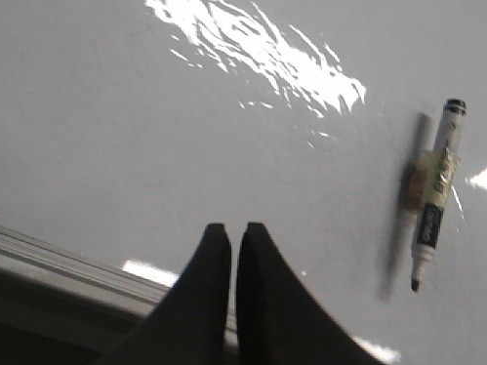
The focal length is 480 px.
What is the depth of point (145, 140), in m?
0.267
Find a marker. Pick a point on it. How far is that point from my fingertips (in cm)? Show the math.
Where the fingertips would meet: pixel (236, 257), depth ≈ 11.6 cm
Marker: pixel (442, 162), depth ≈ 32.4 cm
Forward = object depth - fingertip depth = 32.4 - 11.6 = 20.8 cm
Right of the fingertips ≈ 13.7 cm
Down from the fingertips ≈ -0.5 cm
Total distance = √(forward² + right² + down²) = √(20.8² + 13.7² + (-0.5)²) = 24.9 cm
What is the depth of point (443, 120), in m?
0.337
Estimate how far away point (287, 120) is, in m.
0.311
